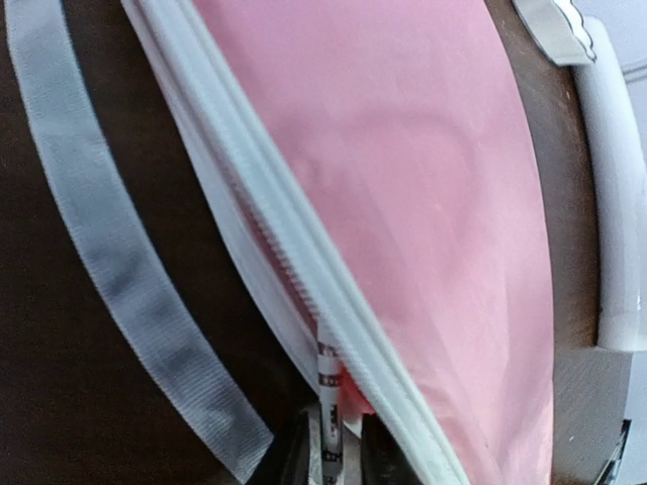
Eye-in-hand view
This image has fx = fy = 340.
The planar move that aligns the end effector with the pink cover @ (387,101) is 0.021 m to the right and 0.090 m up.
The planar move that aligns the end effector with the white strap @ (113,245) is 0.059 m to the left and 0.057 m up.
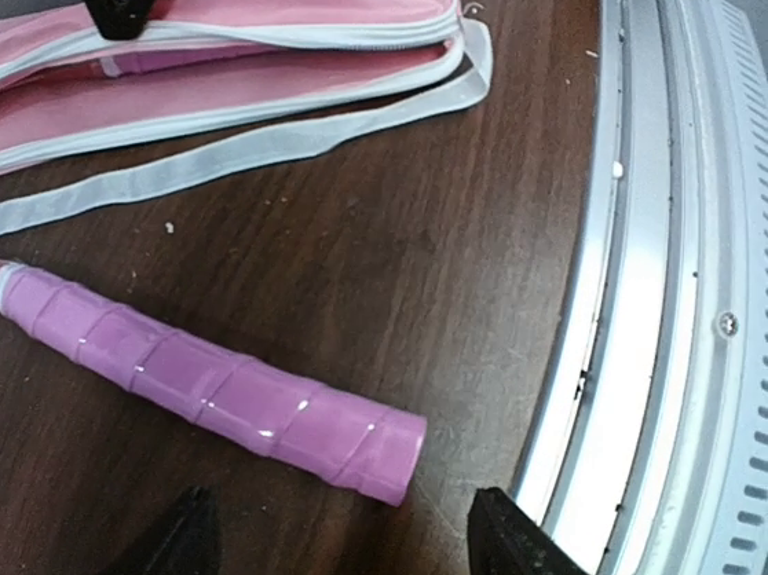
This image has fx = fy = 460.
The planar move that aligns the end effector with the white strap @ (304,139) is 0.017 m to the left and 0.060 m up.
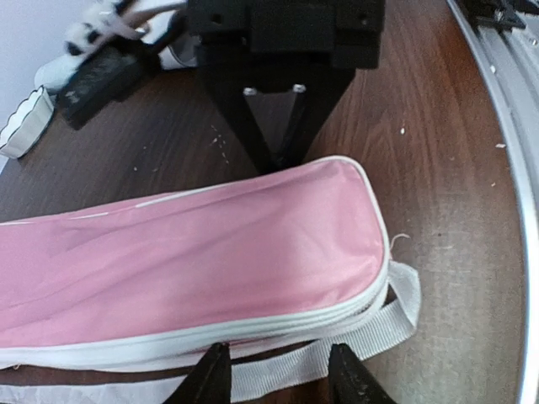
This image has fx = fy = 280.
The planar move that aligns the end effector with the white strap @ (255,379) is 0.012 m to the left and 0.041 m down.
